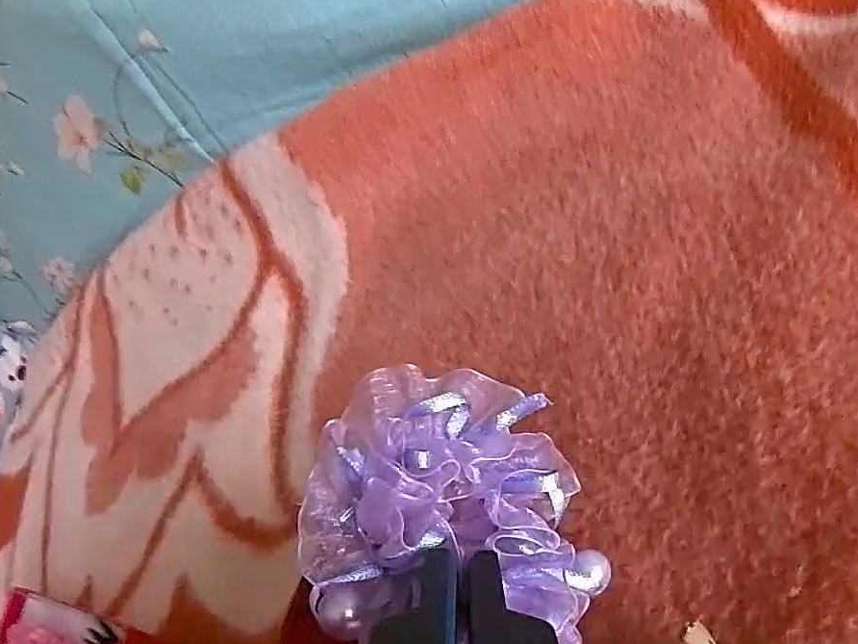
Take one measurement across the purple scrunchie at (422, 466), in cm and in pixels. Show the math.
Real span ≈ 6.4 cm
Edge pixels: (300, 512), (562, 515)
Span in pixels = √((562 - 300)² + (515 - 512)²) = 262 px
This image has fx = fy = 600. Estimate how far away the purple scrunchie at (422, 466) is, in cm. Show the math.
Distance from the camera = focal length × real span / span in pixels = 600 × 6.4 / 262 = 14.7 cm
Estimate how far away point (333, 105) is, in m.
0.314
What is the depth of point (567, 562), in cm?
13.2
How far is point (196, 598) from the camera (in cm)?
27.8
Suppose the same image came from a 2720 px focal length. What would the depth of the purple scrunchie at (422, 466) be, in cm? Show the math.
Distance from the camera = focal length × real span / span in pixels = 2720 × 6.4 / 262 = 66.4 cm
